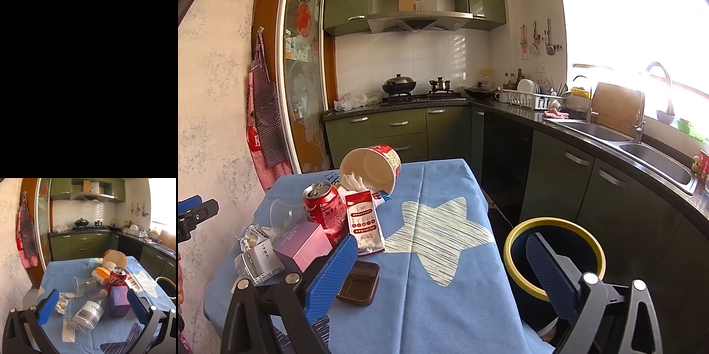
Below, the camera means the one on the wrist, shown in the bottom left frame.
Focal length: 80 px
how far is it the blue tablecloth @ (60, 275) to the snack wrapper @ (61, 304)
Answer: 0.202 m.
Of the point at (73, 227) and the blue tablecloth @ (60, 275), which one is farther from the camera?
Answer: The point at (73, 227).
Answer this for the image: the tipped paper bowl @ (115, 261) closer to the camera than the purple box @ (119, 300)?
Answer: No.
